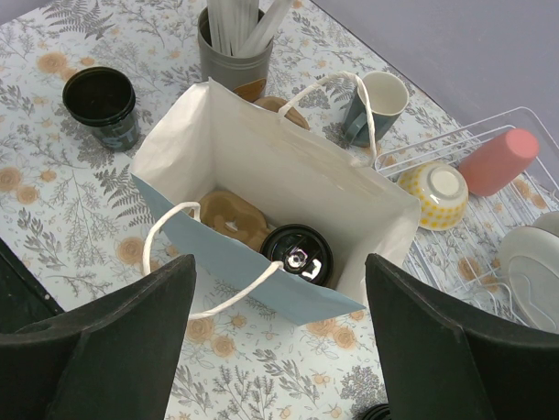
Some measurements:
- Tell me whether the point at (533, 256) is closer to the camera than the blue paper bag at (264, 158).
- No
- Could you estimate how far the point at (480, 326) is from the camera? Use a full sentence.
- The picture puts the point at (480, 326) at a depth of 3.0 inches.
- Depth estimate for the point at (18, 231), please. Use a full sentence.
- Relative to the camera, the point at (18, 231) sits at a depth of 19.9 inches.
- Which object lies further away from the lens, the point at (492, 413) or the point at (117, 237)? Use a full sentence.
- Between the point at (492, 413) and the point at (117, 237), the more distant from the lens is the point at (117, 237).
- Which has more distance from the camera: the point at (450, 409) or the point at (279, 59)? Use a full sentence.
- Of the point at (279, 59) and the point at (450, 409), the camera is farther from the point at (279, 59).
- What's the as-the-crow-flies distance from the point at (117, 237) to the blue paper bag at (264, 158)? Use a full sentence.
- The actual distance between the point at (117, 237) and the blue paper bag at (264, 158) is close to 11.0 inches.
- Measure the straight-line distance from the point at (279, 59) to the point at (18, 231). Use a full sentence.
- The straight-line distance between the point at (279, 59) and the point at (18, 231) is 20.3 inches.
